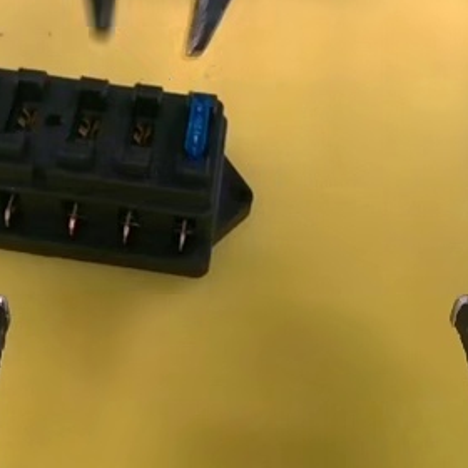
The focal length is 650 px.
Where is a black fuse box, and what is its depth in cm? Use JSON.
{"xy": [22, 159], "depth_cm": 17.0}
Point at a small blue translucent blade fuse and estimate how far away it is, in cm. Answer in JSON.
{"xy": [196, 141], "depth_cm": 17.0}
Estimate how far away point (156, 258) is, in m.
0.180
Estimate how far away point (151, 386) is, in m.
0.165
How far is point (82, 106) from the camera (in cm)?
17.8
